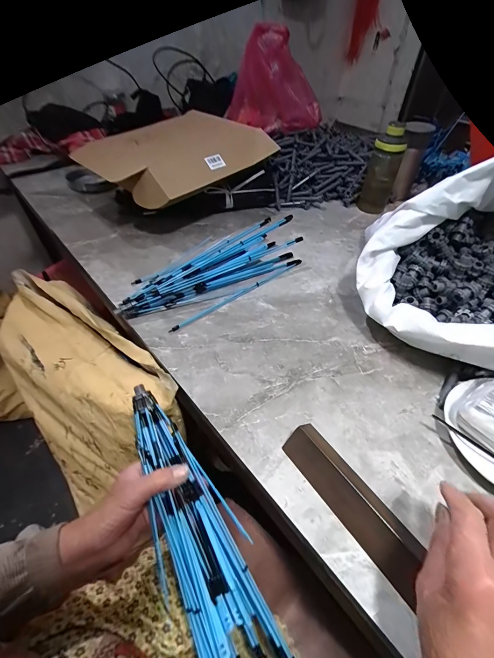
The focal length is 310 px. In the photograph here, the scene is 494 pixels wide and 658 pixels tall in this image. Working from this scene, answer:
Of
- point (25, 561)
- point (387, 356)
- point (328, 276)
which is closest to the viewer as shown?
point (25, 561)

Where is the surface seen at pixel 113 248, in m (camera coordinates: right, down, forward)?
(-0.299, -0.180, 0.694)

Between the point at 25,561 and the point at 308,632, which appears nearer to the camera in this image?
the point at 25,561

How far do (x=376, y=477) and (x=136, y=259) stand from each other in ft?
1.926

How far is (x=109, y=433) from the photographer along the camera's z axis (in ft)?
1.652

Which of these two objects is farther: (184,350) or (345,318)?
(345,318)

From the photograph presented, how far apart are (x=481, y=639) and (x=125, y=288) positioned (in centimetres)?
60.7

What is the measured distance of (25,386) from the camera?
62.9cm

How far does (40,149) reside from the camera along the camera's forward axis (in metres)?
1.084

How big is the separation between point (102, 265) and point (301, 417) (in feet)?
1.606

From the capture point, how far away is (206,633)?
323 mm

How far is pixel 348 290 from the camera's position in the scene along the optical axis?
1.924 feet

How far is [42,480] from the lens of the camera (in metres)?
1.356

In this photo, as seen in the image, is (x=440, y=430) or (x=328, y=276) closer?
(x=440, y=430)

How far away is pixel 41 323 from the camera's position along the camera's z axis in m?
0.678

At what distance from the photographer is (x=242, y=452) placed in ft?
1.214

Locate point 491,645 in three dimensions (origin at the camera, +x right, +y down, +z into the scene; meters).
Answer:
(0.149, 0.193, 0.188)

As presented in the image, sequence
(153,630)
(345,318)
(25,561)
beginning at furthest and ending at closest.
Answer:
(345,318)
(153,630)
(25,561)

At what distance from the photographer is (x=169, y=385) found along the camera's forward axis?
440mm

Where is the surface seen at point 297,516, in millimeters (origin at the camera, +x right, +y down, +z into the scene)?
(53, 198, 326)

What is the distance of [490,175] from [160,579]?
0.712m

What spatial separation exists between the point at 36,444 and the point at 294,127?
1512 millimetres

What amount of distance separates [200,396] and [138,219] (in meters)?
0.549
